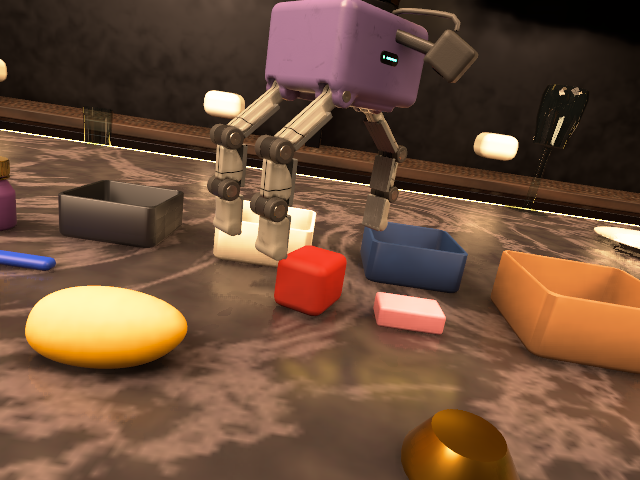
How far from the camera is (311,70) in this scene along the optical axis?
0.28m

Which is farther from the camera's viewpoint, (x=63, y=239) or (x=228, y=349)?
(x=63, y=239)

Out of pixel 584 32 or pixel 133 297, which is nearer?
pixel 133 297

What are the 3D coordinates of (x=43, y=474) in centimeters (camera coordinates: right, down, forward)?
(-11.6, 9.8, 18.4)

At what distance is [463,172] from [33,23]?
159.4 cm

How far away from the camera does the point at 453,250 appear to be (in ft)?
1.59

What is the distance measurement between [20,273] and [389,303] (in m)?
0.30

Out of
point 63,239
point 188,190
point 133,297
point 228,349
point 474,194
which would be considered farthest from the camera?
point 474,194

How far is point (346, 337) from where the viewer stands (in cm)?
33.5

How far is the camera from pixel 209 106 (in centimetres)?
138.2

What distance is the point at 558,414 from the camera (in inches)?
10.99

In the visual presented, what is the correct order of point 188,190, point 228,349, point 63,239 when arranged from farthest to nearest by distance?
1. point 188,190
2. point 63,239
3. point 228,349

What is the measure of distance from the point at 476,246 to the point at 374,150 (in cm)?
105.1

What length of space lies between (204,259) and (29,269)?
14.9 cm

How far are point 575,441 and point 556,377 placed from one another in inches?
2.92

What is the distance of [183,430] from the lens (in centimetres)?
21.9

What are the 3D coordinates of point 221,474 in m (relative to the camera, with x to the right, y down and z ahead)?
(-0.044, 0.105, 0.197)

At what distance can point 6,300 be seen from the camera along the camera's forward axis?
31.4cm

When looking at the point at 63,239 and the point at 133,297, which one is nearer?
the point at 133,297

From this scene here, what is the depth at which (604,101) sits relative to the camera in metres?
1.59

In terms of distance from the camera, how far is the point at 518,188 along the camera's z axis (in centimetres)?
131.7

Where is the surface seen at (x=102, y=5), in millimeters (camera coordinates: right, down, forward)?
(-766, -826, 1546)

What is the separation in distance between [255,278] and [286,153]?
0.614 ft
